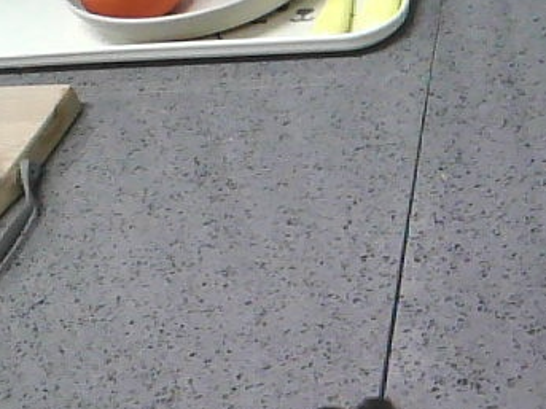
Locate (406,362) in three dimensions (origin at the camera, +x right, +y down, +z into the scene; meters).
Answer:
(0.052, 0.061, 0.297)

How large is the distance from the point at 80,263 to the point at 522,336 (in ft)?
0.70

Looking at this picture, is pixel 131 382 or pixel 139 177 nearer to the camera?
pixel 131 382

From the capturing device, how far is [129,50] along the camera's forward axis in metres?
0.51

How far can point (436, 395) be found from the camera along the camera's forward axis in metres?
0.28

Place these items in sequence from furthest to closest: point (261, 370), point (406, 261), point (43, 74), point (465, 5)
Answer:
point (43, 74) > point (465, 5) > point (406, 261) > point (261, 370)

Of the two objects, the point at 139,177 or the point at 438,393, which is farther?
the point at 139,177

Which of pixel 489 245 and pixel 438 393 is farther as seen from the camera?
pixel 489 245

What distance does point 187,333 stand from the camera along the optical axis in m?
0.34

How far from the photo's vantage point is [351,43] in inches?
18.23

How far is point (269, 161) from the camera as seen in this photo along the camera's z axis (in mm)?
413

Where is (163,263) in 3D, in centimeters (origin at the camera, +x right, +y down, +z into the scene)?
(-5.1, 2.8, 37.4)

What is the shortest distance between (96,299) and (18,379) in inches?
1.87

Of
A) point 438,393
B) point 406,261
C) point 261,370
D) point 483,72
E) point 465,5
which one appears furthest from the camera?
point 465,5

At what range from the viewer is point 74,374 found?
0.34 metres

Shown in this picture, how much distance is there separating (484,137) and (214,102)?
0.16m

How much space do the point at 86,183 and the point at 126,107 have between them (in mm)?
70

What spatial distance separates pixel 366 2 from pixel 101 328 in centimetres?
26.6

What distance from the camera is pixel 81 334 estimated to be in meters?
0.35

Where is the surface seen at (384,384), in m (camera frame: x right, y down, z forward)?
(0.042, 0.068, 0.293)

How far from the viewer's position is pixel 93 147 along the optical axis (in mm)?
461

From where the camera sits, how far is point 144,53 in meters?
0.51
